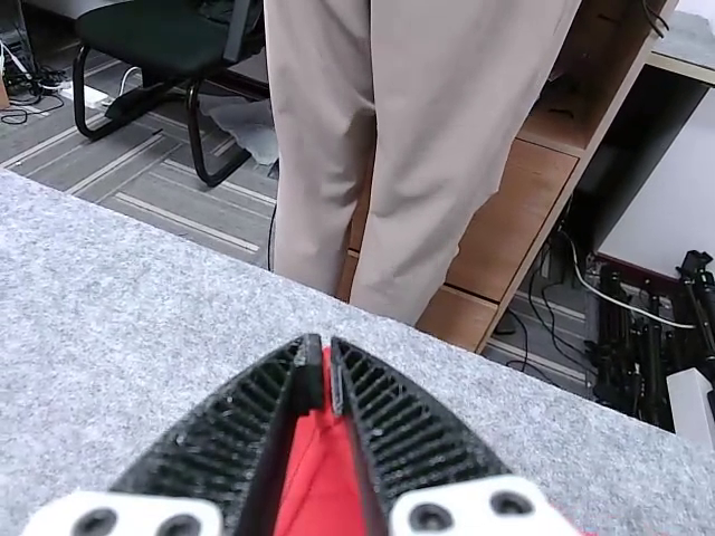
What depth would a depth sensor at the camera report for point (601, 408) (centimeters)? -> Approximately 32.1 centimetres.
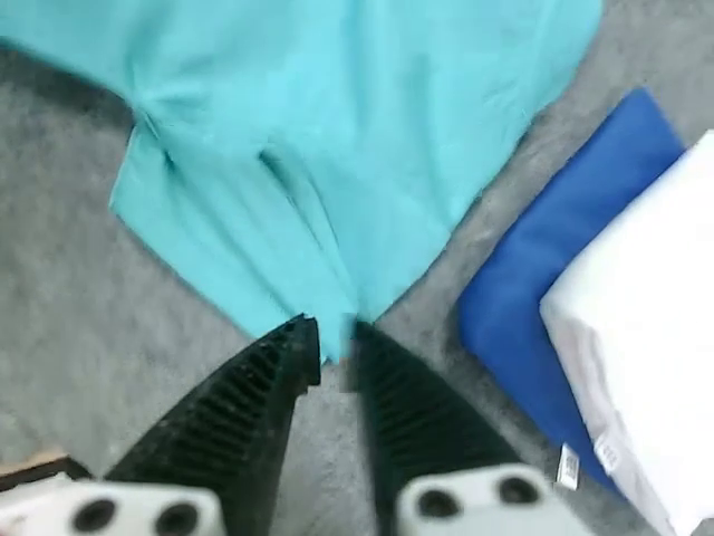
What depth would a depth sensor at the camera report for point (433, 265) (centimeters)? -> Approximately 23.7 centimetres.
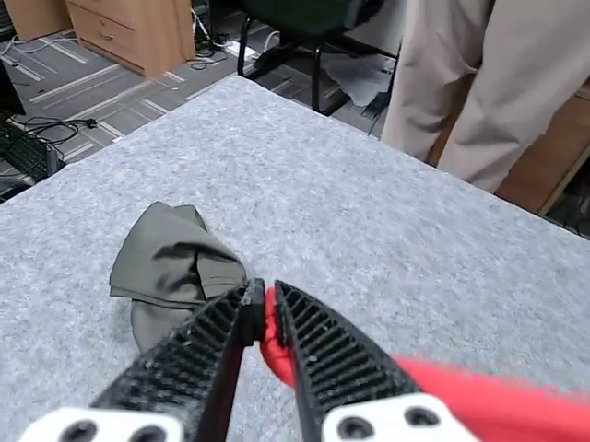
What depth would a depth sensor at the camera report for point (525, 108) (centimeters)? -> Approximately 69.3 centimetres.
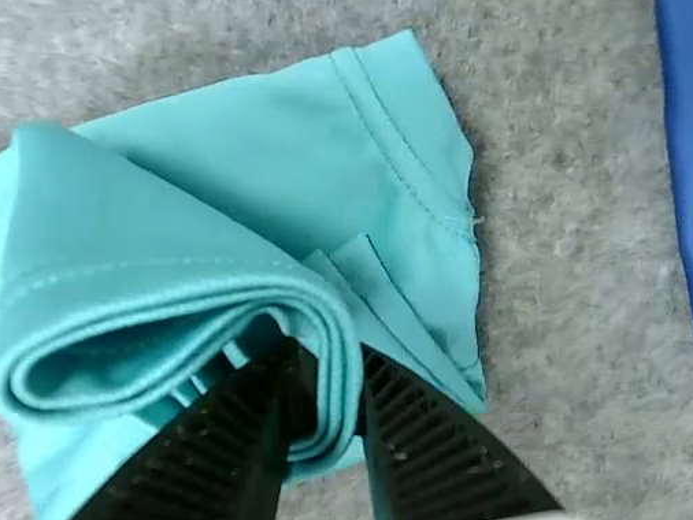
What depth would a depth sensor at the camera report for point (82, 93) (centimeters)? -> Approximately 20.4 centimetres.
